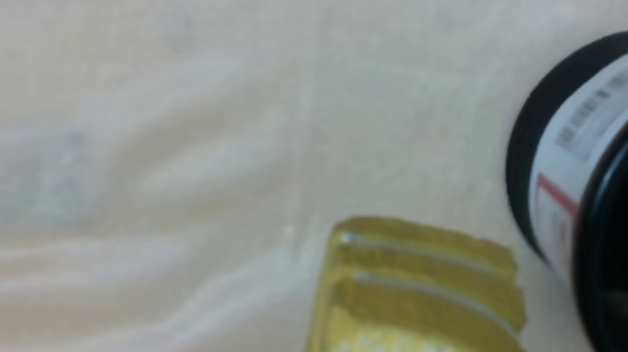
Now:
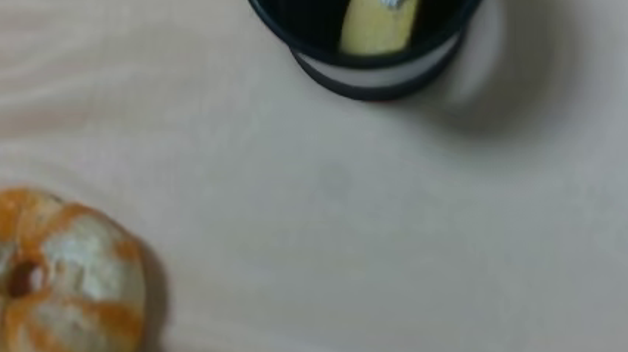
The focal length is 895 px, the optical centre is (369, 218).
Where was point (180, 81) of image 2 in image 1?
hidden
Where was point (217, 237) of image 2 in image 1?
out of view
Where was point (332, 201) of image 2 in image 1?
out of view
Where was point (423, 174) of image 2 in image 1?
out of view
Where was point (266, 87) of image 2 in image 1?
hidden
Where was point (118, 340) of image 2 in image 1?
out of view
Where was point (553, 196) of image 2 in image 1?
out of view
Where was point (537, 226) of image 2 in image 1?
out of view
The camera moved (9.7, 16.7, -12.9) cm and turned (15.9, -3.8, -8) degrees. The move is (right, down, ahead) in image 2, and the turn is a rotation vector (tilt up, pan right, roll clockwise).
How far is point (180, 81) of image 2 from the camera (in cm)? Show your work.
In image 1: hidden, so can't triangulate
Depth: about 40.0 cm
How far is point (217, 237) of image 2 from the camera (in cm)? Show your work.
In image 1: out of view, so can't triangulate
Depth: about 39.9 cm
